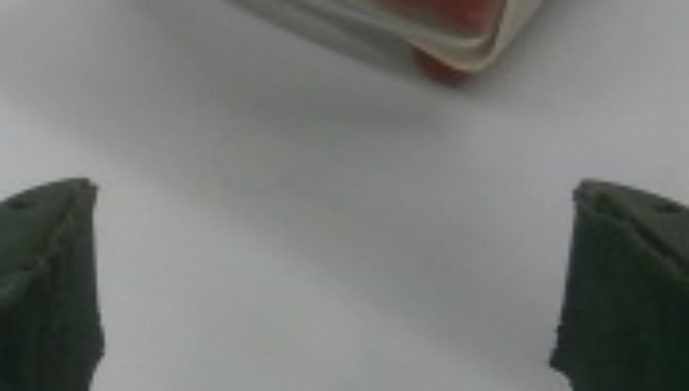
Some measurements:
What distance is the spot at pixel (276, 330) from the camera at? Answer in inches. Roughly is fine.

6

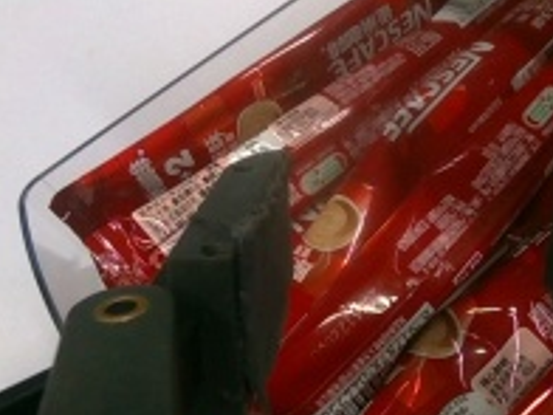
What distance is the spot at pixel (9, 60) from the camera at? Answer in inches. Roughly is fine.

10

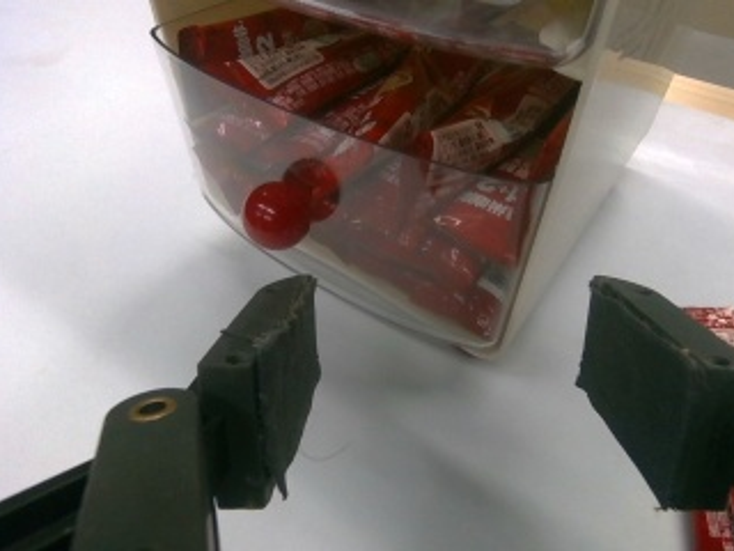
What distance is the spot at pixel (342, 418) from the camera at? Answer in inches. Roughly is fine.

6

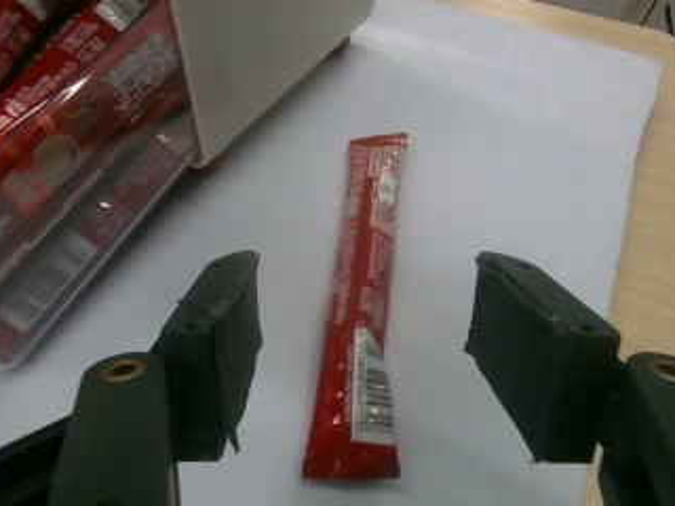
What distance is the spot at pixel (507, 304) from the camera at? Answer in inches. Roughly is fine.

3

